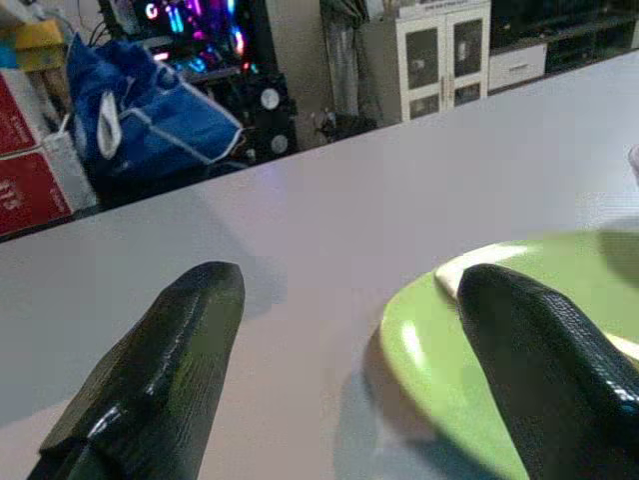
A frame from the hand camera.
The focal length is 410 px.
> To put the red box at <32, 197> where the blue bag at <147, 127> is, should it go right or left in the photo?
Options: left | right
right
> With fingers that open to 14 cm, is the blue bag at <147, 127> narrow enough for the gripper to close around it?
Options: Yes | No
No
